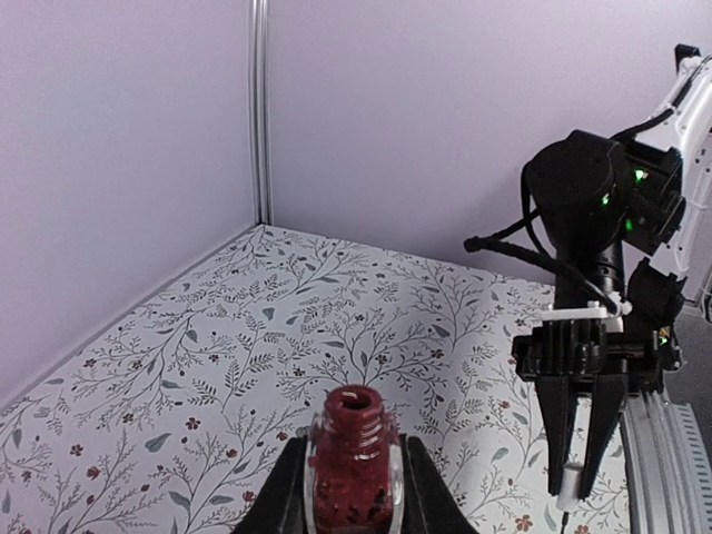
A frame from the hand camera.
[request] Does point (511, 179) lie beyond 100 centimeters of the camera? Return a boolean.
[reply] false
